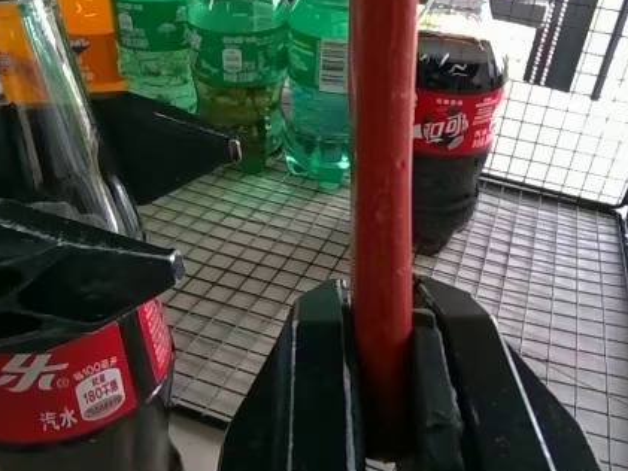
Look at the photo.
From the viewpoint of this photo, pixel (x=437, y=131) is 28 cm away.
By my estimate, pixel (x=272, y=225) is 34 cm from the camera.
From the lens, pixel (x=545, y=213) is about 38 cm away.
